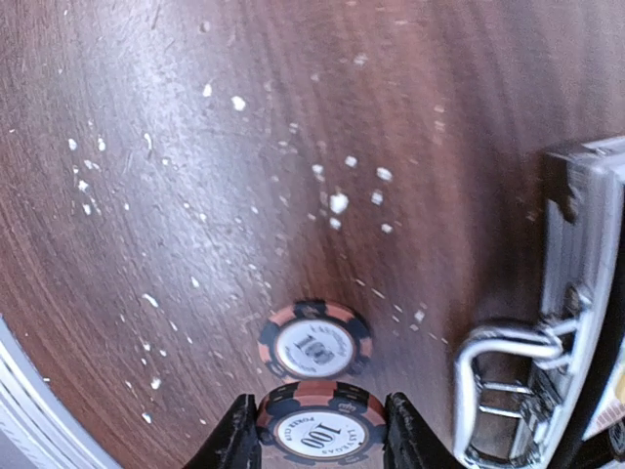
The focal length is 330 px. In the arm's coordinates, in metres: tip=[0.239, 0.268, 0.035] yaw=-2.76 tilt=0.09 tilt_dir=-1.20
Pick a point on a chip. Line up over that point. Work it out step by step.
Chip: at (315, 420)
Going straight down, the gripper lands at: (322, 409)
Gap right in the image ~ -0.001 m
Gap up in the image ~ 0.010 m (as if seen from straight overhead; perspective puts the point's pixel below the landing spot)
Image right, in the arm's axes = (cos(yaw), sin(yaw)) = (cos(-2.76), sin(-2.76)) = (-0.928, -0.372)
Image up, in the arm's axes = (-sin(yaw), cos(yaw)) = (0.372, -0.928)
Move = gap right * image right + gap up * image up = -0.001 * (-0.928, -0.372) + 0.010 * (0.372, -0.928) = (0.005, -0.009) m
New position = tip + move = (0.239, 0.268) + (0.005, -0.009) = (0.244, 0.259) m
Length of the move = sqrt(0.005**2 + (-0.009)**2) = 0.010 m
Lined up before the move (within 0.02 m)? 0.010 < 0.02, so yes
